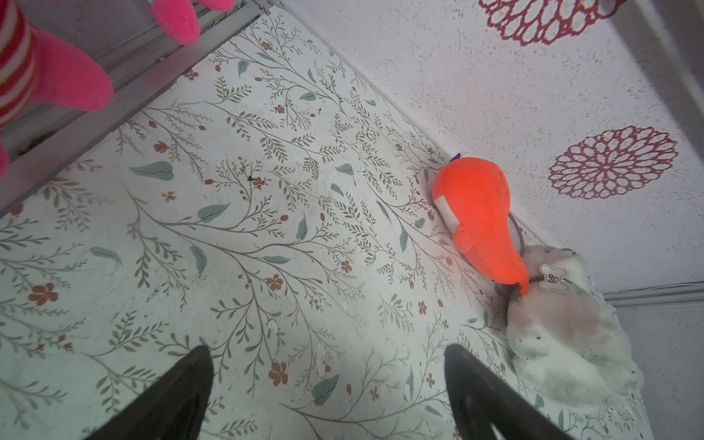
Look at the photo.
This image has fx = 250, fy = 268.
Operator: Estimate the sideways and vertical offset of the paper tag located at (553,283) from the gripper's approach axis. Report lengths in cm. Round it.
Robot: 34 cm right, then 17 cm down
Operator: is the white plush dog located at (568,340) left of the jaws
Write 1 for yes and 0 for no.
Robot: 0
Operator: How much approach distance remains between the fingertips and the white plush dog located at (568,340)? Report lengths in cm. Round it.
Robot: 16 cm
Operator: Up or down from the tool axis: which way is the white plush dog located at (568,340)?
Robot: down
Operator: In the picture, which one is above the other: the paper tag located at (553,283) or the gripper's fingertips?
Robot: the paper tag located at (553,283)
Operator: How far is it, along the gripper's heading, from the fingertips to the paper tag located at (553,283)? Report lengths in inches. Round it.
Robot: 9 in
